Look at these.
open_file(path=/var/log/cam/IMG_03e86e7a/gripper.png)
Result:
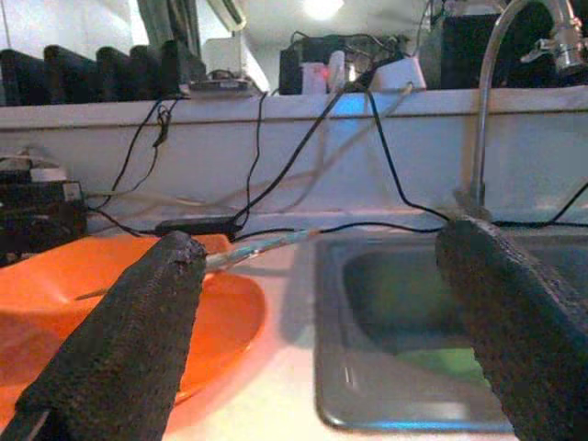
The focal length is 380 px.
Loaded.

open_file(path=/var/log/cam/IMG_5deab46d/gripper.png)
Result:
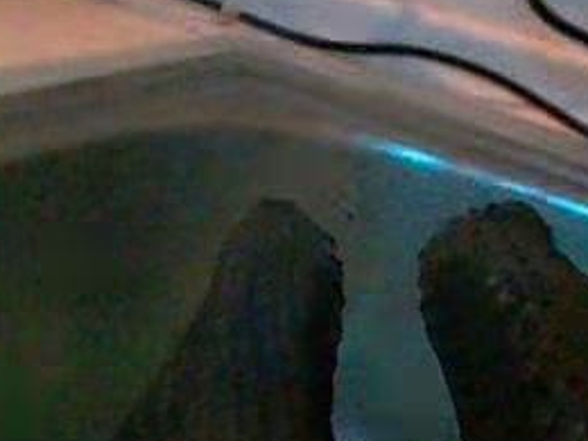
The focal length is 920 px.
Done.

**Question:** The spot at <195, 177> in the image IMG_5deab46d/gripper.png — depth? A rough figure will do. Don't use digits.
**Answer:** Three hundred seventy millimetres.

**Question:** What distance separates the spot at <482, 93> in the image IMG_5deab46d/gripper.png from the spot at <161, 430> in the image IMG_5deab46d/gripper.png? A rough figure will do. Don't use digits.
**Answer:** Four hundred six millimetres.

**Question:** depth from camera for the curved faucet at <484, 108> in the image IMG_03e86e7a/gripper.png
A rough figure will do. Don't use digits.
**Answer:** Five hundred sixty-two millimetres.

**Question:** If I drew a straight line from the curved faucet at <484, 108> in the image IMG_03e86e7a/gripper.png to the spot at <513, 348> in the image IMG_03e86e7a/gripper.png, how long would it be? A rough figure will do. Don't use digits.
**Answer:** Five hundred eighty-six millimetres.

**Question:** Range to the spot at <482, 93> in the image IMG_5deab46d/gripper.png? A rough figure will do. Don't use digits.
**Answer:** Four hundred fifty-two millimetres.

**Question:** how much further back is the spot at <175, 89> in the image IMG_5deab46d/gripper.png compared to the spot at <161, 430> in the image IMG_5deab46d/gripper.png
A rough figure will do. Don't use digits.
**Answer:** Three hundred twenty-six millimetres.

